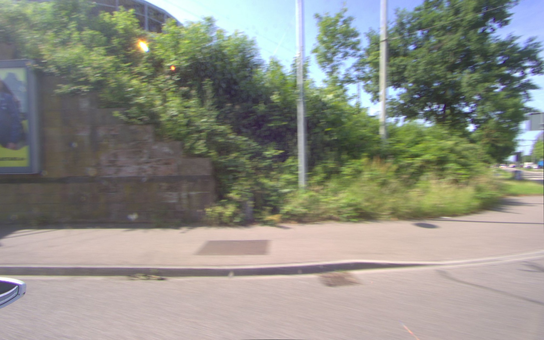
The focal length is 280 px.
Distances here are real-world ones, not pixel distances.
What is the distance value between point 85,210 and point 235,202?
4.00 m

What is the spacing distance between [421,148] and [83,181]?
1124 centimetres

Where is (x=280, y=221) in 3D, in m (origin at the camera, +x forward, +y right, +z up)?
(6.89, 0.19, -1.09)

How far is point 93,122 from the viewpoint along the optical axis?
7.38 meters

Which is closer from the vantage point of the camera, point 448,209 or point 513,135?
point 448,209

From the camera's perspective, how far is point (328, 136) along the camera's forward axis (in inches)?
384

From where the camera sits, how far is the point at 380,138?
479 inches

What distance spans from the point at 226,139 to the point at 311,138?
3.09m

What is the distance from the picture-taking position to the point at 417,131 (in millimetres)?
12772

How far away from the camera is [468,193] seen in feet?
30.4

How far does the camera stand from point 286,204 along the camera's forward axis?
7640 mm

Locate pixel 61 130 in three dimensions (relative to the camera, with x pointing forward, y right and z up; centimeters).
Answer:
(745, -566, 115)

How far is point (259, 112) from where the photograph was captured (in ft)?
30.6

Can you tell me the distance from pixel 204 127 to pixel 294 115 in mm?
3879

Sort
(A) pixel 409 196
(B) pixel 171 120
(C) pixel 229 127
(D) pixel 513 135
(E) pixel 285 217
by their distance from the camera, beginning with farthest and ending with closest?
(D) pixel 513 135, (C) pixel 229 127, (A) pixel 409 196, (B) pixel 171 120, (E) pixel 285 217

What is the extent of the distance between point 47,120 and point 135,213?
3.41 metres

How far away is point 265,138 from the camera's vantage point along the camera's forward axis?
10255mm

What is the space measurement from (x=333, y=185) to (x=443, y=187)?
12.4 feet

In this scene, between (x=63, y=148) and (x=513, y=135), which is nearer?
(x=63, y=148)

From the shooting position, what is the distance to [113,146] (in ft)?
24.2

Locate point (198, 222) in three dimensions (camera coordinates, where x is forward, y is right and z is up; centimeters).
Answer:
(713, -188, -117)

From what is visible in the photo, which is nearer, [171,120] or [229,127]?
[171,120]

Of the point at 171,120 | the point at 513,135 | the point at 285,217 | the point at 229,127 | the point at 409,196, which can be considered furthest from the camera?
the point at 513,135
